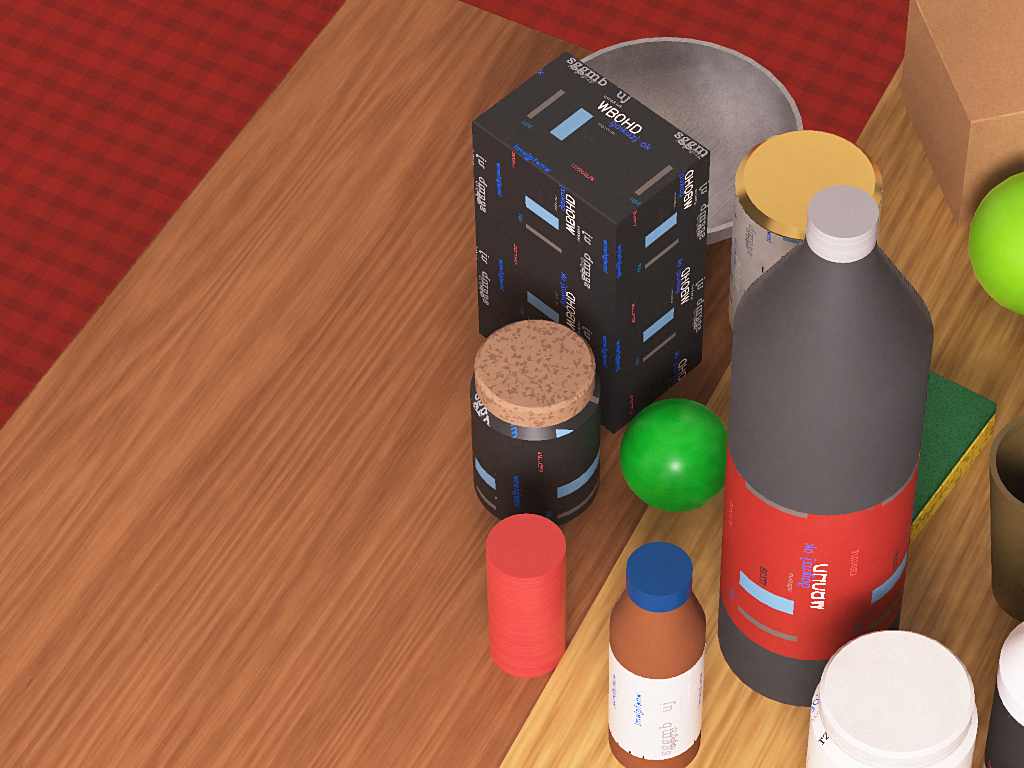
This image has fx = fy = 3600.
**Question:** How far do you reckon the ball near [675, 455] is from point [623, 304], in metres?
**Answer:** 0.08 m

**Question:** How far do you reckon point [903, 748] is from the box near [594, 228], in metres?
**Answer:** 0.31 m

**Question:** How far do you reckon the bottle near [820, 450] is from point [898, 24], in metres?
**Answer:** 1.79 m

**Question:** How far do you reckon point [996, 171] is from point [688, 32], in metres?
**Answer:** 1.44 m

**Question:** How far do you reckon point [407, 188] is from point [949, 117], in metres?
**Answer:** 0.29 m

**Question:** Give me the depth of point [898, 24]. Measure in metres.
**Answer:** 3.32 m

**Question:** Would you say point [996, 171] is behind the bottle near [820, 450], depth-wise, from the camera's view? Reply YES or NO.
**Answer:** YES

**Question:** How far does the camera sit from the ball near [675, 455], in metres?
**Answer:** 1.77 m

